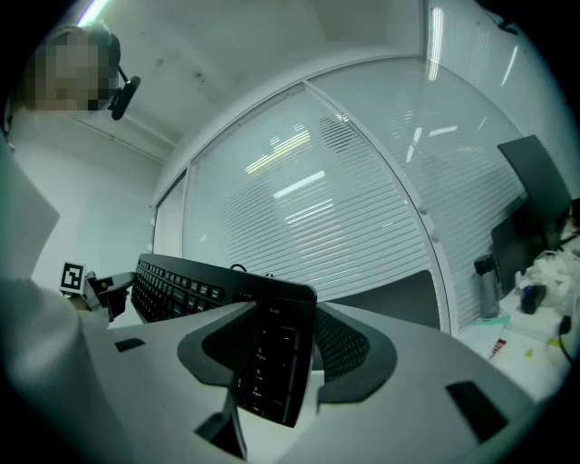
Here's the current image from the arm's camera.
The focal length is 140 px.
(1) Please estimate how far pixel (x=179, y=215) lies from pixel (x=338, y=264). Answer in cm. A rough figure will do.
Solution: Roughly 121 cm
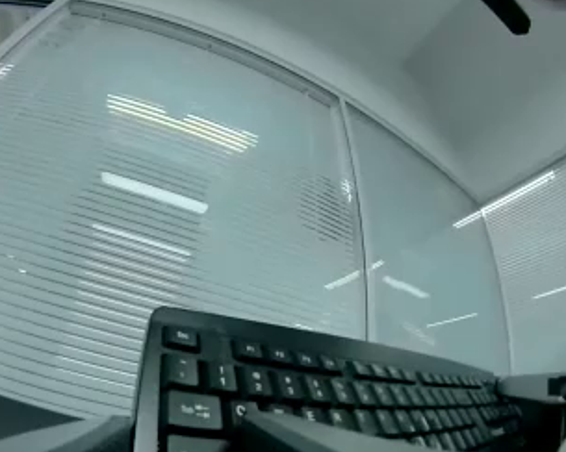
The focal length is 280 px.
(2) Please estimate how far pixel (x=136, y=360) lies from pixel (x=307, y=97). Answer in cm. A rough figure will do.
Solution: Roughly 117 cm
